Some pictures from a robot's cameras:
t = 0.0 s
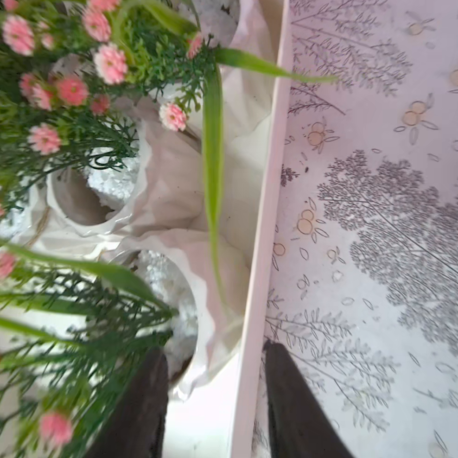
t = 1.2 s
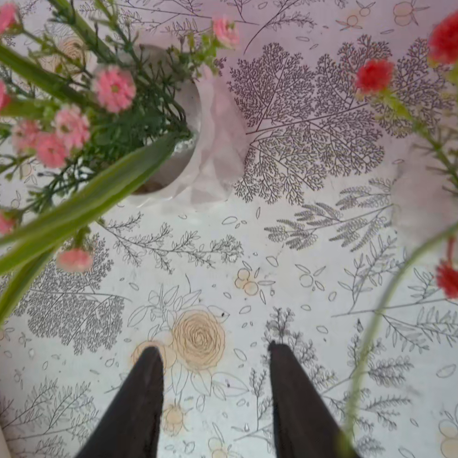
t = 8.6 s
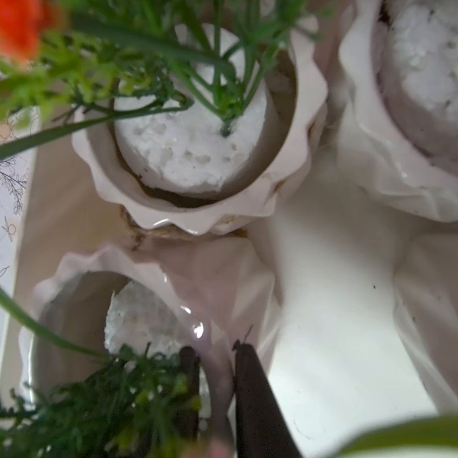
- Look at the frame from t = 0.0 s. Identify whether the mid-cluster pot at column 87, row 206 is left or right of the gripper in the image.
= left
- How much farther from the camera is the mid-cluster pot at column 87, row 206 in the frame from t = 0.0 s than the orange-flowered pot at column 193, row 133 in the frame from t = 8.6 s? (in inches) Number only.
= 4.4
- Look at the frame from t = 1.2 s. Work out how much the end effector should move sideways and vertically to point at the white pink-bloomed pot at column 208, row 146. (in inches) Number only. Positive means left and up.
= [0.1, 1.5]
